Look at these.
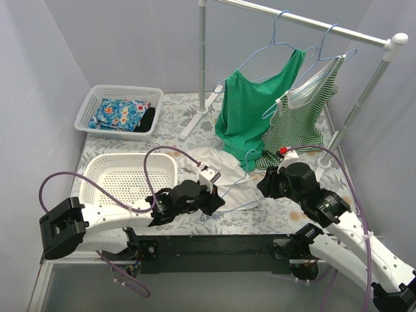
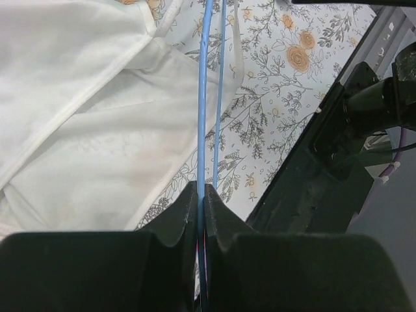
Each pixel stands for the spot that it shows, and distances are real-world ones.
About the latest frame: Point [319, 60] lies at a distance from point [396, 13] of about 26.2 cm.
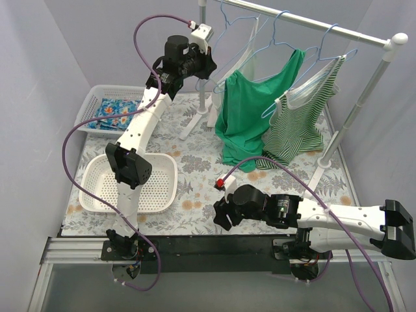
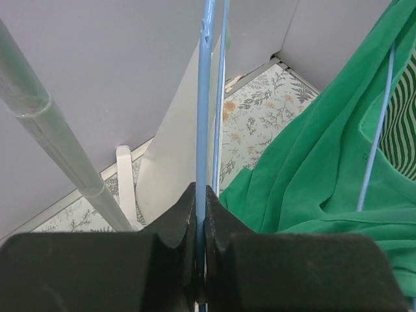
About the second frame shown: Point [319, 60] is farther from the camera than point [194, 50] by 8.2 cm.
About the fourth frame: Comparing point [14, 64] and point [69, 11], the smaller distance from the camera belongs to point [14, 64].
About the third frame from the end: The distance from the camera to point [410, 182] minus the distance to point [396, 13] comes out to -7.9 cm.
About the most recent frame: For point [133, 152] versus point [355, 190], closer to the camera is point [355, 190].
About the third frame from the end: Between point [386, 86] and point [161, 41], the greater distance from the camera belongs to point [386, 86].
